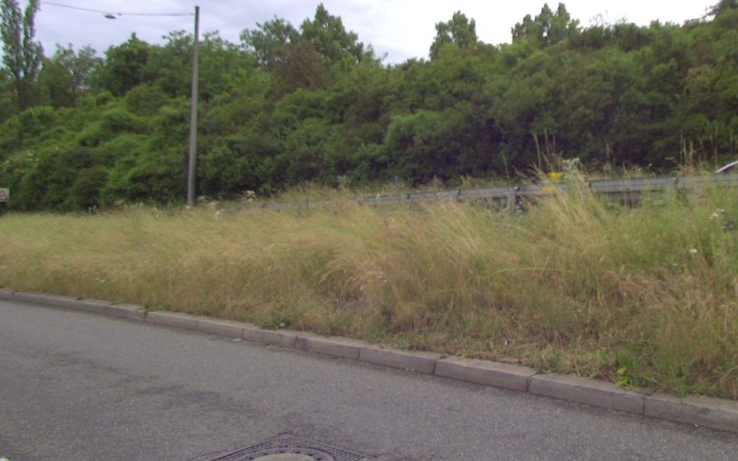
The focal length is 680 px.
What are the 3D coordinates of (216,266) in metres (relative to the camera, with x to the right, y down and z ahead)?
(-2.27, 0.53, 10.65)

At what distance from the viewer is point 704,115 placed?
21.6 m

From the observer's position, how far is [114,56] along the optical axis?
236 ft

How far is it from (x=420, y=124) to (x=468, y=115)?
9.95ft

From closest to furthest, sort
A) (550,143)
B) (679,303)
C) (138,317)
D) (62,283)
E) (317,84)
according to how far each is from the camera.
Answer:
1. (679,303)
2. (138,317)
3. (62,283)
4. (550,143)
5. (317,84)

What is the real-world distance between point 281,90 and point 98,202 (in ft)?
44.5

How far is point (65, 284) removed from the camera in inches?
494

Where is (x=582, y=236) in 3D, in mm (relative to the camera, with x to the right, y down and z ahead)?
(2169, 62, 6690)

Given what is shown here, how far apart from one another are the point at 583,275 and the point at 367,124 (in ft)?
97.6

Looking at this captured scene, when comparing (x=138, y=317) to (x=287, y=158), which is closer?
(x=138, y=317)

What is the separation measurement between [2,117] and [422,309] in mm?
74744

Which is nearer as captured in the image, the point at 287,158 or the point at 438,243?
the point at 438,243

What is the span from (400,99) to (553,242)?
28279mm

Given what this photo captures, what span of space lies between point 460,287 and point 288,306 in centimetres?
238

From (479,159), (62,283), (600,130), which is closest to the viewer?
(62,283)

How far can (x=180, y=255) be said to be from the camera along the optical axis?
38.8ft

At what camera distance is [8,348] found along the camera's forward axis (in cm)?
816

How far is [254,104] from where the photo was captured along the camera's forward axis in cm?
4550

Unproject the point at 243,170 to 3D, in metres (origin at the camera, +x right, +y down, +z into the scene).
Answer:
(-6.30, -2.99, 35.40)

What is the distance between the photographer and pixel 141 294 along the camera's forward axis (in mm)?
11013

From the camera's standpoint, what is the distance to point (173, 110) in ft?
179

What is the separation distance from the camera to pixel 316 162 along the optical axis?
34.2m

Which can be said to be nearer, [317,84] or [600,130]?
[600,130]
